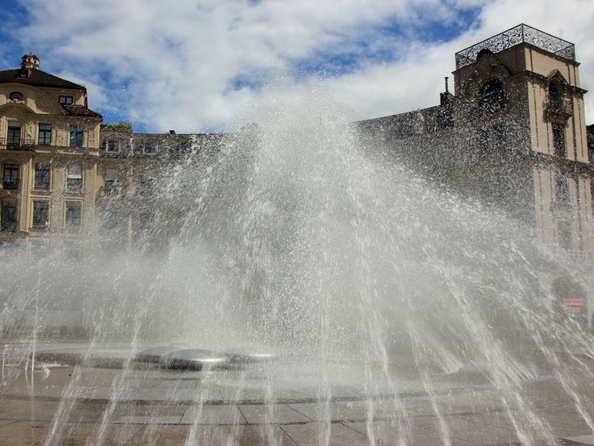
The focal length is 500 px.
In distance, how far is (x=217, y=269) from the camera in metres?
11.9

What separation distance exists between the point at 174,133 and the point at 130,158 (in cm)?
594

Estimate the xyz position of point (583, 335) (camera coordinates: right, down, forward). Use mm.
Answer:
(12442, 4908, 22819)

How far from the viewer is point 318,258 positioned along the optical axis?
10.8 metres

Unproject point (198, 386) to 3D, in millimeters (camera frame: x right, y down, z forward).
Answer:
(-1476, 2447, 7455)

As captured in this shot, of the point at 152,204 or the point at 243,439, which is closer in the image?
the point at 243,439

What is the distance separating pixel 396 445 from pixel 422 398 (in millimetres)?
2221

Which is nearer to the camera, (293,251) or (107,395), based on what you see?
(107,395)

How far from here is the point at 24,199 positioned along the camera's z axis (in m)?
39.9

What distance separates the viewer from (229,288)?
11703mm

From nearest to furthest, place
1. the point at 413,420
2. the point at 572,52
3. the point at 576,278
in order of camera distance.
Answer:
the point at 413,420 < the point at 576,278 < the point at 572,52

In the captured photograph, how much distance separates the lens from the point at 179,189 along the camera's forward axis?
13.6 m

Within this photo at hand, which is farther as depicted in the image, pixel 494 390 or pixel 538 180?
pixel 538 180

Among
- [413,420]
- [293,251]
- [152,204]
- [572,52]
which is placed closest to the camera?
[413,420]

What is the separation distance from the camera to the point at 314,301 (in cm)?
1051

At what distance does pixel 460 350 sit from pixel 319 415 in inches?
315

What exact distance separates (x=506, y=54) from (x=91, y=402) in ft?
109

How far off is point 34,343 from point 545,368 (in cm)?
1321

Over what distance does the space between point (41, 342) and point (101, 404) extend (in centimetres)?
1082

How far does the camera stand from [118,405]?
6177mm

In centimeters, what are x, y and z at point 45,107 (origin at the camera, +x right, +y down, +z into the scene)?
(-2156, -985, 4188)

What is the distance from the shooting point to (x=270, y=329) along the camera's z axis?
1119 centimetres

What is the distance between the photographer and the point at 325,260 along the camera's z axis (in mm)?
10785
